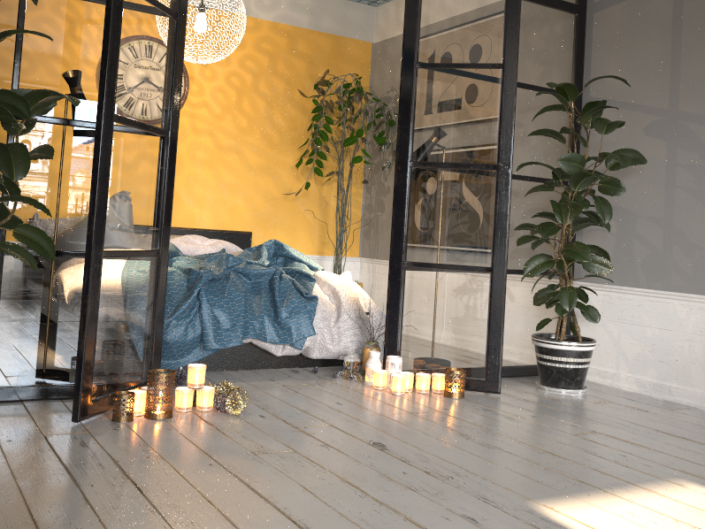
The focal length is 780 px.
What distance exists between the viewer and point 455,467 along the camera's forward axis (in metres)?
2.85

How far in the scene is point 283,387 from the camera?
407 centimetres

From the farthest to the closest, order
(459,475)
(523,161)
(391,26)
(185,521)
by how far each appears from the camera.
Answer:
(391,26) > (523,161) > (459,475) > (185,521)

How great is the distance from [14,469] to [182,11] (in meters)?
2.13

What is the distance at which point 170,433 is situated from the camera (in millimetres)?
3062

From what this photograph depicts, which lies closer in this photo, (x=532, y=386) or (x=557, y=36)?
(x=532, y=386)

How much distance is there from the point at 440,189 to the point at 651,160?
1306mm

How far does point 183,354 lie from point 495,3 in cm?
254

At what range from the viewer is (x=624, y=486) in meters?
2.75

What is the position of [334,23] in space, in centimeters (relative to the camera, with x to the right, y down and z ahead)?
(-16, -221, 704)

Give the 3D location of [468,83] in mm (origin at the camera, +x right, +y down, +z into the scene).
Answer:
(636, -991, 4218)

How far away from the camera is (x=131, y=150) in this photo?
3.30 meters

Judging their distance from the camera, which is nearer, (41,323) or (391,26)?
(41,323)

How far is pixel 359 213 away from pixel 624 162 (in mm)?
3690

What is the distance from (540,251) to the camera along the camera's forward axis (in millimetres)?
4896

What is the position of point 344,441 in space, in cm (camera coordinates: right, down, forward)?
(-3, 68, 310)

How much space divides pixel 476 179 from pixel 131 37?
6.40ft

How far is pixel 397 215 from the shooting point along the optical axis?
170 inches

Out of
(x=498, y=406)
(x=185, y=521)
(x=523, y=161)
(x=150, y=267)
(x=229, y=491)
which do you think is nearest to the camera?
(x=185, y=521)

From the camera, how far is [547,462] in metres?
2.99

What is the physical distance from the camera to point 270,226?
685 cm

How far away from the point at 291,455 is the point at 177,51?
191cm

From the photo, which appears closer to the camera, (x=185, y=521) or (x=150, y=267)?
(x=185, y=521)
